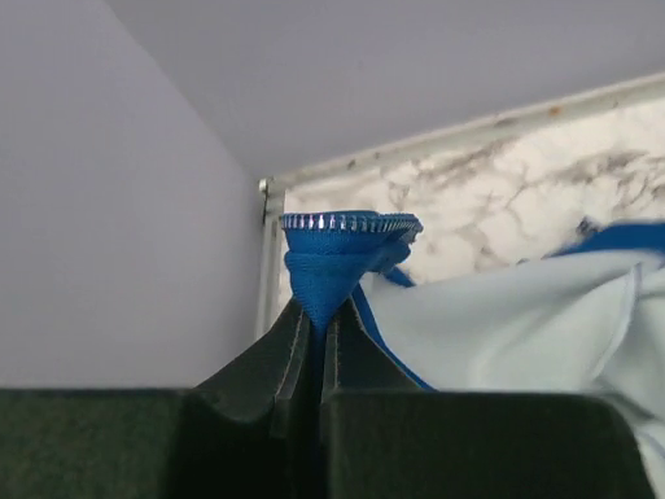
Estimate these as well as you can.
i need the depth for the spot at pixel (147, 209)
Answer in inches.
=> 20.0 in.
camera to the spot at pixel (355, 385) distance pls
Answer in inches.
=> 3.2 in.
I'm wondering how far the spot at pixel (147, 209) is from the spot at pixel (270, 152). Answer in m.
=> 0.241 m.
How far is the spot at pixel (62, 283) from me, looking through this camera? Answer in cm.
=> 39.7 cm.
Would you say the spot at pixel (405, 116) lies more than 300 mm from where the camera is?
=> Yes.
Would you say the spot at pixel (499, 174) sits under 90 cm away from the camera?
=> Yes.
